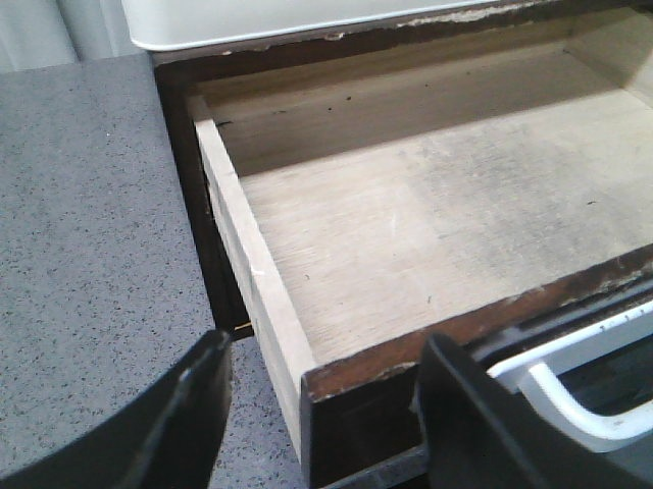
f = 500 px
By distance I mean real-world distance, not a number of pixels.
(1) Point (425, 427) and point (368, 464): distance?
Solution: 8.9 cm.
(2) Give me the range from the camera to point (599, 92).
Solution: 37.2 cm.
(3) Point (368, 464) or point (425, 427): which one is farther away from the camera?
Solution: Point (368, 464).
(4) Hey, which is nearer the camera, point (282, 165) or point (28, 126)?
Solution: Point (282, 165).
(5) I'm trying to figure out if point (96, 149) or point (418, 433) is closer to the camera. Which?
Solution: Point (418, 433).
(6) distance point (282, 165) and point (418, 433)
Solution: 18.4 cm.
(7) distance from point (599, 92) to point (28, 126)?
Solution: 56.8 cm.
